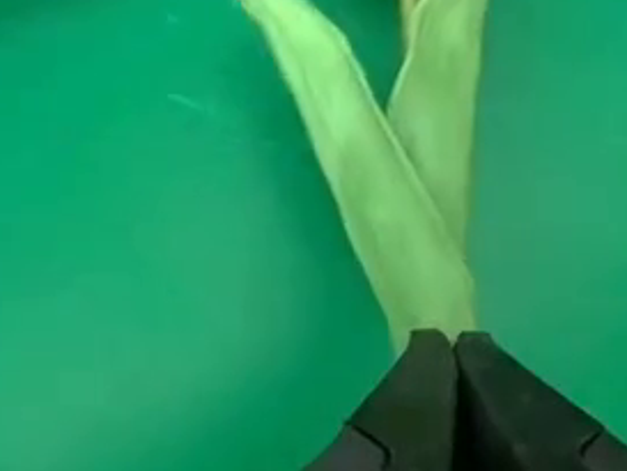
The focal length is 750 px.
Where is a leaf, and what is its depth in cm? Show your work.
Pixel: (409, 253)
Edge pixels: (322, 168), (393, 136)
Apparent span = sqrt((393 - 322)^2 + (168 - 136)^2) = 78 px
Actual span ≈ 1.4 cm
Depth = focal length * actual span / apparent span = 750 * 1.4 / 78 = 13.5 cm
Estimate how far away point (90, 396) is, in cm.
14.9
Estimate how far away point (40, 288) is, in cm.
15.3
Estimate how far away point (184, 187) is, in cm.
16.3
